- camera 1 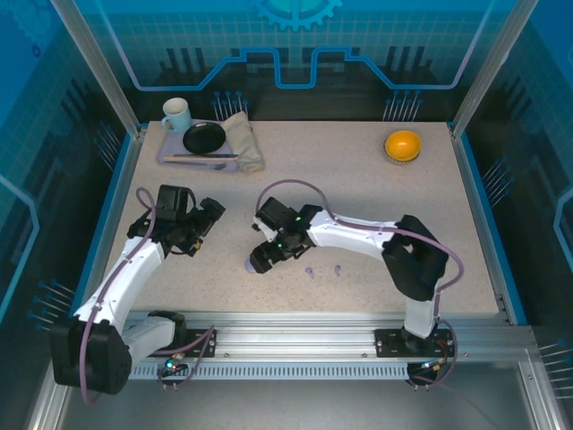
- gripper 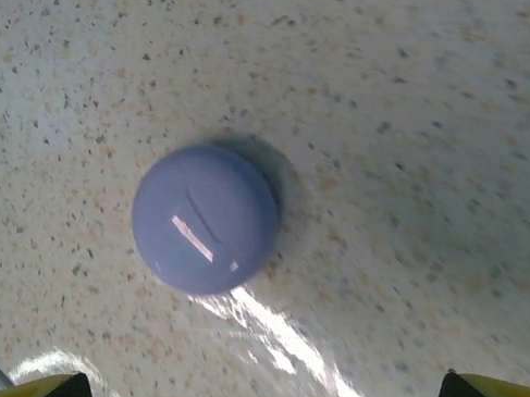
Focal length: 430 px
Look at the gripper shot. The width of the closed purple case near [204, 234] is 5 centimeters.
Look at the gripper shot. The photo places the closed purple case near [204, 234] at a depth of 13 centimeters.
